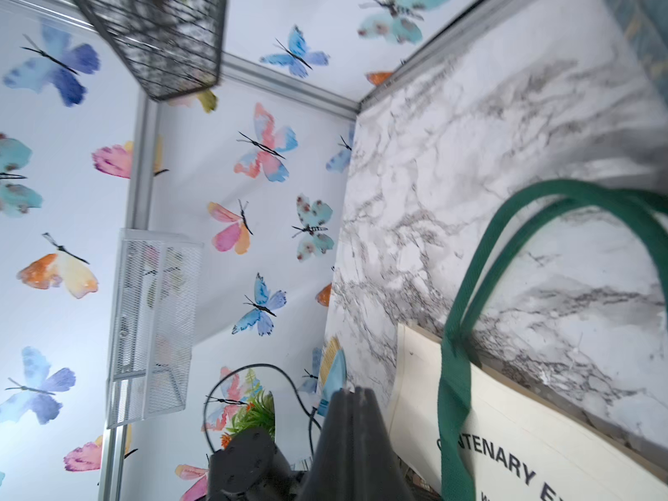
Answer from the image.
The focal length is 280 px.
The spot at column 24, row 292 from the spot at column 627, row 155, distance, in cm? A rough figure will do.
84 cm.
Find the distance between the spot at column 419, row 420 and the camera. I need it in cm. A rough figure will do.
33 cm.
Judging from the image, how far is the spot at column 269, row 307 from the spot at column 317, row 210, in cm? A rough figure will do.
24 cm.
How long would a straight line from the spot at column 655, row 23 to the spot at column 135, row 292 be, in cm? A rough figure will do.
71 cm.
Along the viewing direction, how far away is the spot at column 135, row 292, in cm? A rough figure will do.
53 cm.
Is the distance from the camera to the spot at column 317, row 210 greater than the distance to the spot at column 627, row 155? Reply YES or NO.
YES.
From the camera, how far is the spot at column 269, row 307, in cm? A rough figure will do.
67 cm.
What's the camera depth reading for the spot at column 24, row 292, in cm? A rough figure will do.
53 cm.
